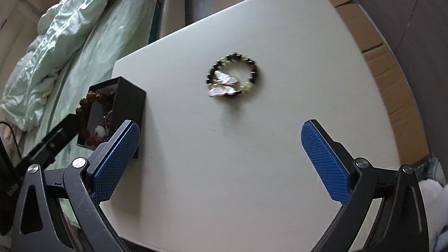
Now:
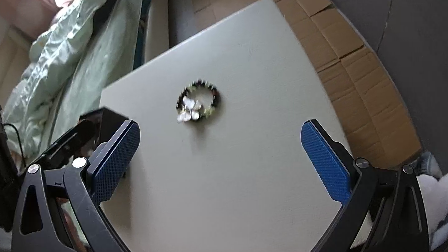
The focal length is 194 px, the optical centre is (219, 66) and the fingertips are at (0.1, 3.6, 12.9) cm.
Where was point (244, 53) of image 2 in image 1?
[286, 29]
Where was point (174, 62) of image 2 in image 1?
[204, 34]
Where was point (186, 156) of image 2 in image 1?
[215, 136]
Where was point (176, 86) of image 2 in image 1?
[207, 58]
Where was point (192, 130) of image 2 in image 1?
[225, 106]
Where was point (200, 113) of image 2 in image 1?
[235, 88]
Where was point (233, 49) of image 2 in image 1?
[274, 24]
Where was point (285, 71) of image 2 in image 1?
[331, 52]
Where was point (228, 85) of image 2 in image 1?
[269, 60]
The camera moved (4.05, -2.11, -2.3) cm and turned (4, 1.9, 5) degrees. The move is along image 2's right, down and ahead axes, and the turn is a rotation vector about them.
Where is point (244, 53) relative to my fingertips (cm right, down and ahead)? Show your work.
Match in image 1: (286, 29)
Lens distortion: too large to triangulate
Depth by eye ~ 26.6 cm
Right of the camera = (x - centre x) * depth / focal length = (244 - 219) * 26.6 / 194 = 3.4 cm
Down from the camera = (y - centre y) * depth / focal length = (53 - 66) * 26.6 / 194 = -1.8 cm
From the fingertips = (right, down, depth) - fingertips = (3.4, -1.8, 26.6) - (0.1, 3.6, 12.9) = (3.3, -5.4, 13.7) cm
Between the fingers? no
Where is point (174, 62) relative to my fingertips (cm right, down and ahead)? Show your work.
Match in image 1: (204, 34)
Lens distortion: small
With the camera's turn undone = (204, 34) rotated by (-4, -1.9, -5) degrees = (196, 49)
Disparity in x = 196 - 174 = 22 px
Pixels from centre = 196 - 219 = -23 px
Depth = (focal length * move right - pixels from centre * move ahead) / disparity = (194 * 4.05 - (-23) * (-2.3)) / 22 = (785.7 - 52.9) / 22 = 732.8 / 22 = 33.3 cm
Right of the camera ~ -7.9 cm
Down from the camera ~ -0.7 cm
From the fingertips = (right, down, depth) - fingertips = (-7.9, -0.7, 33.3) - (0.1, 3.6, 12.9) = (-8.0, -4.3, 20.4) cm
Between the fingers? no
